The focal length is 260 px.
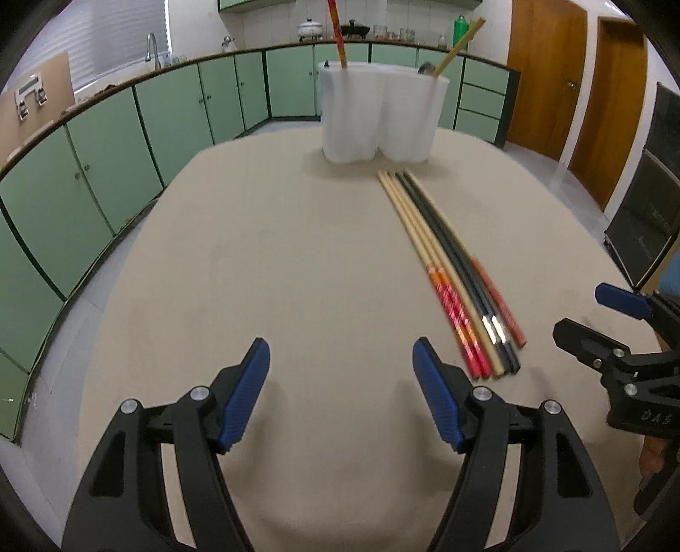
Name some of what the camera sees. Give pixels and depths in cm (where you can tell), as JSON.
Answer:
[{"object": "chopsticks", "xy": [446, 272], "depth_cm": 17.8}, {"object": "dark panel", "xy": [646, 221]}, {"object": "white holder", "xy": [386, 115], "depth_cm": 25.7}]

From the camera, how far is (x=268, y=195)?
25.0 centimetres

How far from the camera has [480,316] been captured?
15.3cm

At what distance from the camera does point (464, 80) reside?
1.389 meters

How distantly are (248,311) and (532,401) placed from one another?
19.0cm

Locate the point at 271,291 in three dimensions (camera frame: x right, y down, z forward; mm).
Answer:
(-47, 9, 171)

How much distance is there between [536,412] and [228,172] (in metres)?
0.363

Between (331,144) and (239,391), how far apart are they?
28.2cm

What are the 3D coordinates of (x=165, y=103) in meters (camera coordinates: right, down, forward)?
(-0.980, -0.975, 0.957)

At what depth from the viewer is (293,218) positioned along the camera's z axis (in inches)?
8.78

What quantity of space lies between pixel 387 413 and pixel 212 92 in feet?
6.402

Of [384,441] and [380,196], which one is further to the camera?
[380,196]

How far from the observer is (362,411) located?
121 millimetres

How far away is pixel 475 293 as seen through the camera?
0.165 metres

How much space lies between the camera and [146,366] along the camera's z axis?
0.130m

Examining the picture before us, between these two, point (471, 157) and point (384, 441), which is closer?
point (384, 441)

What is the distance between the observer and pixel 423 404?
12.2cm

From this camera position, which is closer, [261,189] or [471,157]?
[261,189]
